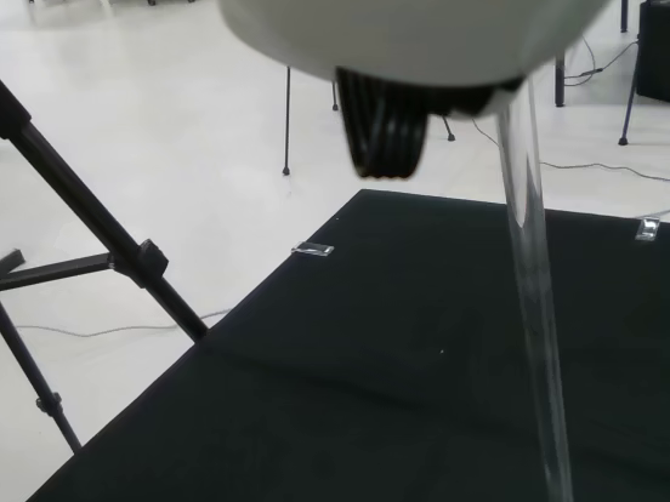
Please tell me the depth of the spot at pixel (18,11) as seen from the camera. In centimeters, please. Roughly 557 cm.
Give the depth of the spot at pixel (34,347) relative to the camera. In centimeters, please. That's 200 cm.
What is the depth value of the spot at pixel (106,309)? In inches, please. Looks like 83 in.
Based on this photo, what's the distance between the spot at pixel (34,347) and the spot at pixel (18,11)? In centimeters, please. 439 cm or so.
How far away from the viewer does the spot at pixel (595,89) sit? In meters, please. The camera is 3.15 m from the spot at pixel (595,89).
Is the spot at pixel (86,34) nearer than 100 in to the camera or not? no
